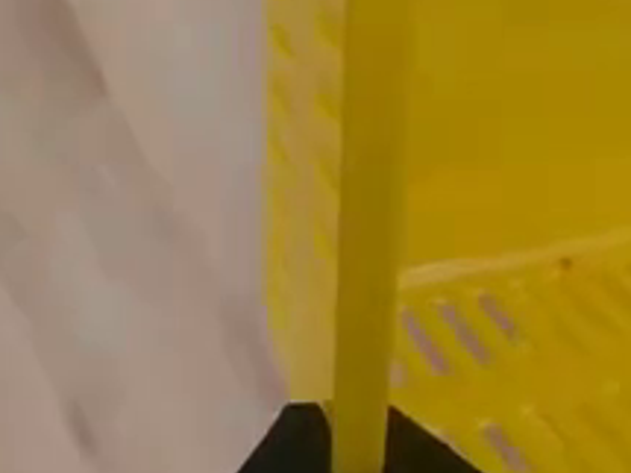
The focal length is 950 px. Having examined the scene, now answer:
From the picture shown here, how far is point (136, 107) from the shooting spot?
46.1 cm

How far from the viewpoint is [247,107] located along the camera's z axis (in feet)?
1.489

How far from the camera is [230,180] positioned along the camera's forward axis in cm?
44.7

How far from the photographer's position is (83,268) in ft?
1.459

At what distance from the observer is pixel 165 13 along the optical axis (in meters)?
0.471

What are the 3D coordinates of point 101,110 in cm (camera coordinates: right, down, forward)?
(-10.5, -6.1, 46.3)

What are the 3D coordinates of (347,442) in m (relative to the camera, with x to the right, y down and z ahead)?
(0.003, 0.020, 0.090)

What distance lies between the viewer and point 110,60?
469 millimetres

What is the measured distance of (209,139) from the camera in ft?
1.485

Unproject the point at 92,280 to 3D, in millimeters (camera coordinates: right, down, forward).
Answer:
(-105, 21, 442)

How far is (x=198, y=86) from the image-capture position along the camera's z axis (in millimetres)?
460

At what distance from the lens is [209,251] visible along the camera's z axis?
44.0 cm
